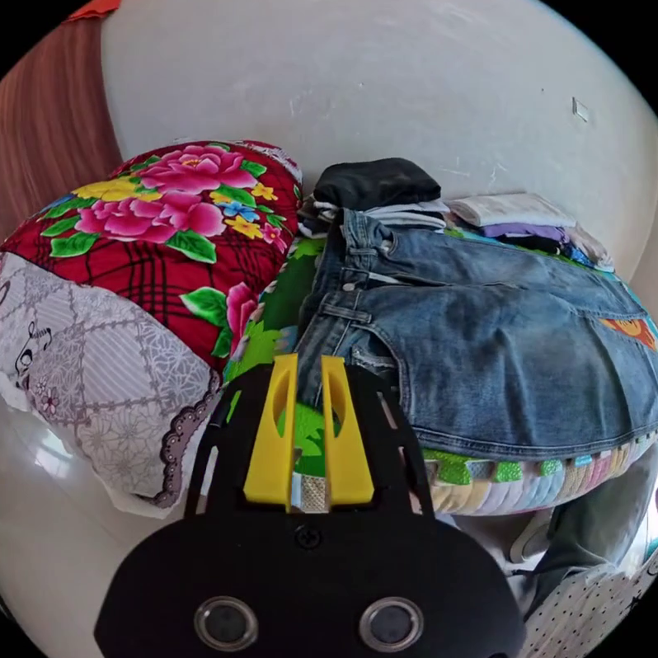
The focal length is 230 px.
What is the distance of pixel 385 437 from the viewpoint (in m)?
0.075

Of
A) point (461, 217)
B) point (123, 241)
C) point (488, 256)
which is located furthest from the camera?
point (461, 217)

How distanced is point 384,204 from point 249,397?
2.203 feet

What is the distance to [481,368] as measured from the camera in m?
0.285

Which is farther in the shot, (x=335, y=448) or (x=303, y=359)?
(x=303, y=359)

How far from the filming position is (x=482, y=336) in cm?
31.3

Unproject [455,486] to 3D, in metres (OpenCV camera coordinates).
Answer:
(0.168, 0.197, 0.231)

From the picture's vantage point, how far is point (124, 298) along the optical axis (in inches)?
8.60

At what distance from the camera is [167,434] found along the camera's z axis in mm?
190

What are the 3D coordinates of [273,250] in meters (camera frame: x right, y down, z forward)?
(-0.116, -0.169, 0.476)

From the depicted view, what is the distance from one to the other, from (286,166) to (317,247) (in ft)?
1.373

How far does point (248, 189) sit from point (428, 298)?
0.540m

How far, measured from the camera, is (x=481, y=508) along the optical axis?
0.233 meters

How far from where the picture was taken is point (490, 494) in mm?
228

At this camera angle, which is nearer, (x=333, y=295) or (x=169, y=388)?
(x=169, y=388)

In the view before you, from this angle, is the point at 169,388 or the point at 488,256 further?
the point at 488,256

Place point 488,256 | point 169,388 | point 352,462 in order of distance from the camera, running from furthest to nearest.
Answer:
point 488,256 → point 169,388 → point 352,462

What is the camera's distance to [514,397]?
10.10 inches

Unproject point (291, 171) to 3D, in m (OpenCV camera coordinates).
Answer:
(-0.129, -0.584, 0.756)

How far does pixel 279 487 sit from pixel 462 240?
2.629 feet

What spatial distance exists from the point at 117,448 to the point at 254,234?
0.438 meters

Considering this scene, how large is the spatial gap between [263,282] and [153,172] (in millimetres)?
511

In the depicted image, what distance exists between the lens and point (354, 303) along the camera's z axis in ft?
1.160
